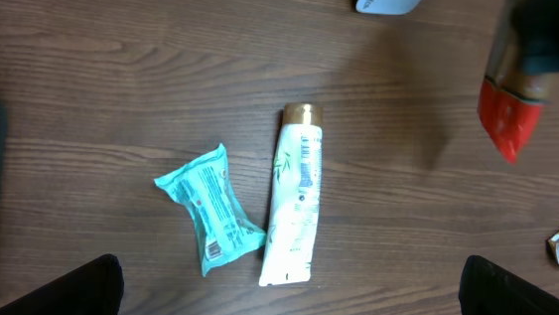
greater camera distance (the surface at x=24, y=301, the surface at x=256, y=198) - The surface at x=256, y=198
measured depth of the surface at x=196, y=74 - 40 centimeters
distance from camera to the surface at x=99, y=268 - 8 centimeters
